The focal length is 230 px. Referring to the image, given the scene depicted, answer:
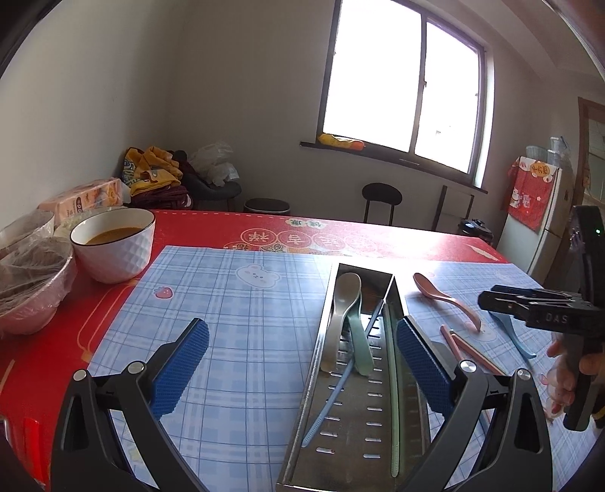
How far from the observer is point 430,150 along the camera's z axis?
1405 millimetres

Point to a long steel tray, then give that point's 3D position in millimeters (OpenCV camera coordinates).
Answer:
(363,435), at (51, 148, 140)

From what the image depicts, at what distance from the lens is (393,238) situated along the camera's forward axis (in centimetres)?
56.3

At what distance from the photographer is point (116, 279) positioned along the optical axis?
0.810ft

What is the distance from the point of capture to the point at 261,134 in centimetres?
111.5

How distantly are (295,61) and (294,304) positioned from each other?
1.287 metres

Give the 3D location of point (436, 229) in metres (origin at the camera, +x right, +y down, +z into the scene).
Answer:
(1.002, -0.163, 1.514)

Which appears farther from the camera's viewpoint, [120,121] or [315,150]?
[315,150]

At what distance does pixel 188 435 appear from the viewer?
12.0 centimetres

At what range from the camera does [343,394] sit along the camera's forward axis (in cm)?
17.8

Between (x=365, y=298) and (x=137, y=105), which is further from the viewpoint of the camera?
(x=137, y=105)

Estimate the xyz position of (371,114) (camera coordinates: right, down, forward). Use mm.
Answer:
(450, -880, 1256)

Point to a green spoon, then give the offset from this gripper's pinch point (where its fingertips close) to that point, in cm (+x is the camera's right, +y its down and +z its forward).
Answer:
(359, 341), offset (6.0, 5.5, 8.8)

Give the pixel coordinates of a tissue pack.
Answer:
(83, 197)

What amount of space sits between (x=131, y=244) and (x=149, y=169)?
69.0 centimetres

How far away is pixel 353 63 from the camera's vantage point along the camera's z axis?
1.082 m

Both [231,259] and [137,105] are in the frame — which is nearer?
[231,259]

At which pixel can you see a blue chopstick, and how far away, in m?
(328, 406), 0.162 m

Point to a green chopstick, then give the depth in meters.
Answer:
[393, 397], 0.173 meters

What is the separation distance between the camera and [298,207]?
1317mm

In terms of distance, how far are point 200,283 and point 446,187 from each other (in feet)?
5.521

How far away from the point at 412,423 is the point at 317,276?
0.838 feet

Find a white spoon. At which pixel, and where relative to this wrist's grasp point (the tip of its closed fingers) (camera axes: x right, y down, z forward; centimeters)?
(340, 303), offset (4.8, 2.7, 14.2)
